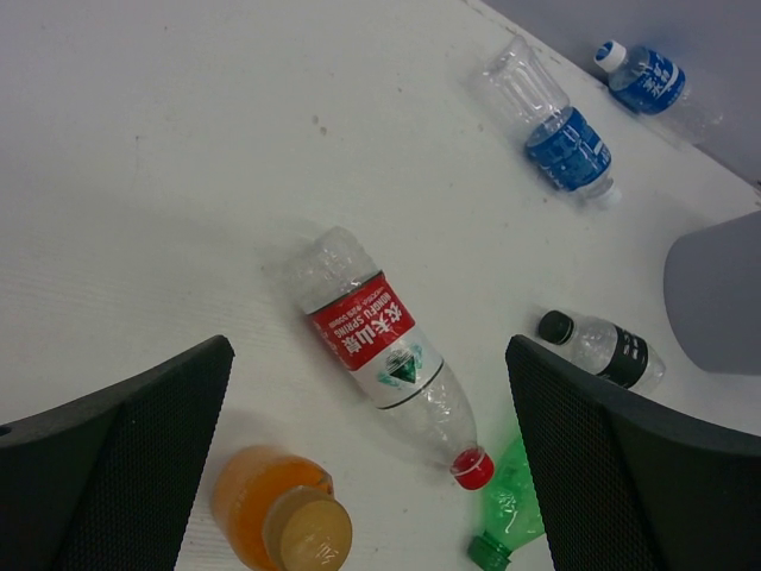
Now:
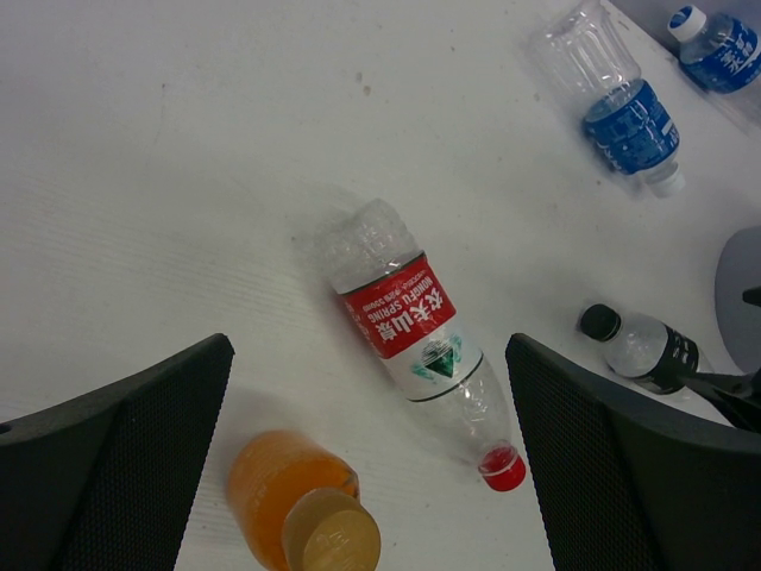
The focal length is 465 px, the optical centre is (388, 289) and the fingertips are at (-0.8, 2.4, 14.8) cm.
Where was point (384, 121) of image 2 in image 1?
[341, 157]
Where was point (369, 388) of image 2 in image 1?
[341, 400]
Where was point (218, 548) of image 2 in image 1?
[206, 563]
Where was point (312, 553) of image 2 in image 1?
[288, 541]
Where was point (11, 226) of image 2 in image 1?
[1, 271]
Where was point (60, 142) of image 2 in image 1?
[43, 193]
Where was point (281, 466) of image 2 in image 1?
[259, 471]
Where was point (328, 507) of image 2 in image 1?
[303, 500]
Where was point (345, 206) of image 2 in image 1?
[308, 235]
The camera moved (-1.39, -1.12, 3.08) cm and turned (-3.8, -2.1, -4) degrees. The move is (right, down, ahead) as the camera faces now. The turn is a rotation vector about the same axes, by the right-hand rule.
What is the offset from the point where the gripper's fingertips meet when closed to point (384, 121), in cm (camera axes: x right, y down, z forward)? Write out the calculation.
Same point in image 1: (341, 157)
Lens distortion: small
Corrected for the turn = (341, 157) rotated by (3.8, 2.1, 4) degrees = (368, 121)
Shift in x = 368 - 384 = -16 px
Pixels from centre = 368 - 388 = -20 px
Depth = (focal length × move right - pixels from centre × move ahead) / shift = (465 × (-1.39) - (-20) × 3.08) / (-16) = (-646.35 - (-61.6)) / (-16) = -584.75 / (-16) = 36.5 cm
Right of the camera = (x - centre x) × depth / focal length = (384 - 388) × 36.5 / 465 = -0.3 cm
Down from the camera = (y - centre y) × depth / focal length = (121 - 289) × 36.5 / 465 = -13.2 cm
Offset = (right, down, depth) - fingertips = (-0.3, -13.2, 36.5) - (-0.8, 2.4, 14.8) = (0.5, -15.6, 21.7) cm
Between the fingers? no
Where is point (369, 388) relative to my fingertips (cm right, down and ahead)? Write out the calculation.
Same point in image 1: (341, 400)
Lens distortion: small
Corrected for the turn = (341, 400) rotated by (3.8, 2.1, 4) degrees = (352, 365)
Shift in y = 365 - 388 = -23 px
Pixels from centre = 365 - 289 = 76 px
Depth = (focal length × move down - pixels from centre × move ahead) / shift = (465 × (-1.12) - 76 × 3.08) / (-23) = (-520.8 - 234.08) / (-23) = -754.88 / (-23) = 32.8 cm
Right of the camera = (x - centre x) × depth / focal length = (369 - 388) × 32.8 / 465 = -1.3 cm
Down from the camera = (y - centre y) × depth / focal length = (388 - 289) × 32.8 / 465 = 7.0 cm
Offset = (right, down, depth) - fingertips = (-1.3, 7.0, 32.8) - (-0.8, 2.4, 14.8) = (-0.5, 4.6, 18.0) cm
Between the fingers? no
